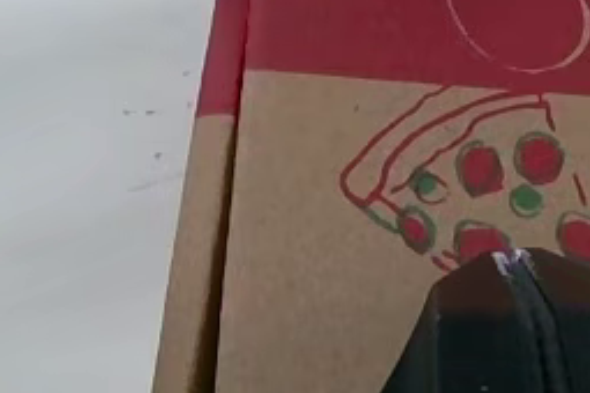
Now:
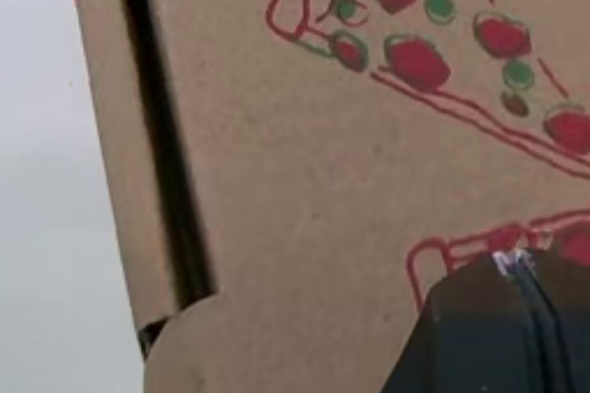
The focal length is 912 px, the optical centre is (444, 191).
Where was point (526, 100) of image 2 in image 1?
out of view
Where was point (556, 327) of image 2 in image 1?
on the gripper
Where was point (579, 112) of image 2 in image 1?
out of view
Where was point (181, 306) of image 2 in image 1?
on the gripper
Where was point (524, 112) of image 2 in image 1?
out of view
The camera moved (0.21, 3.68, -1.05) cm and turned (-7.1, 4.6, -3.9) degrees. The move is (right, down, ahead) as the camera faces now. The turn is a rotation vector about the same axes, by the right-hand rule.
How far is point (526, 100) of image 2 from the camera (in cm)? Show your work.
Match in image 1: out of view, so can't triangulate
Depth ≈ 11.8 cm
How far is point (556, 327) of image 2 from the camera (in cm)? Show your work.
Match in image 1: it moves with the camera, so can't triangulate
Depth ≈ 7.9 cm
